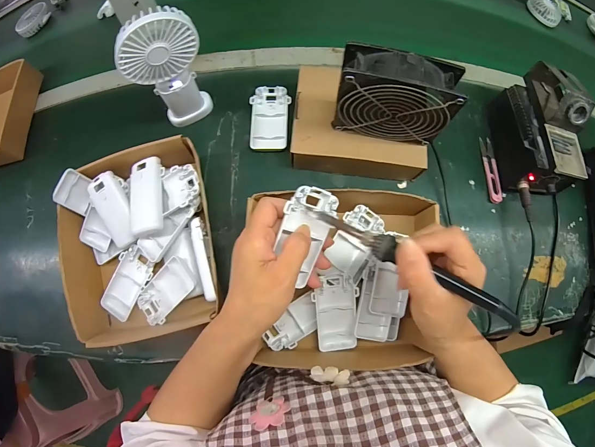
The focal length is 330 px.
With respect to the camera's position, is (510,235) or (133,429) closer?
(133,429)

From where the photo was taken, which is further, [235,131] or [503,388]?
[235,131]

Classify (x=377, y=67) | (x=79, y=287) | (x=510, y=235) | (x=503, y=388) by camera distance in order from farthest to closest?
(x=510, y=235) → (x=79, y=287) → (x=503, y=388) → (x=377, y=67)

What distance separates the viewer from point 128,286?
0.390 m

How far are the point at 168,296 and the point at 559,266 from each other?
23.03 inches

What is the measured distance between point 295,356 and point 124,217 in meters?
0.263

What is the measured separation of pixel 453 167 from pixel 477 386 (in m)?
0.298

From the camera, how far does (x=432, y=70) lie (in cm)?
27.8

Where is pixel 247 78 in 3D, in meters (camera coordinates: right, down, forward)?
(-0.073, -0.209, 0.443)

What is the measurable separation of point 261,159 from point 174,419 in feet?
1.086

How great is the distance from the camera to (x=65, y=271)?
13.14 inches

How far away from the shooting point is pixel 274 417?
25.3cm

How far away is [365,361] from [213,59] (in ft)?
1.548

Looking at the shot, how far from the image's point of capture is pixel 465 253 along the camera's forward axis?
24.4 cm

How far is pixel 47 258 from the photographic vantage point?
402 mm

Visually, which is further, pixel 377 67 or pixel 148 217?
pixel 148 217

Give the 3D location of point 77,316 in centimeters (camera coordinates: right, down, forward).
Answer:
(-27.0, 10.4, 33.0)

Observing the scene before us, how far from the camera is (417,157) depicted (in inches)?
15.03

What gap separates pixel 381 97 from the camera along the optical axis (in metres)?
0.302

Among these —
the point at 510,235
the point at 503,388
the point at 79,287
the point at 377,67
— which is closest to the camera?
the point at 377,67

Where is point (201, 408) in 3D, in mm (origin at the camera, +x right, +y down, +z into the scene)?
(-100, 183, 290)

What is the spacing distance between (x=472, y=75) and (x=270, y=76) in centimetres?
32.3

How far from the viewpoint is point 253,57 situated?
458 millimetres
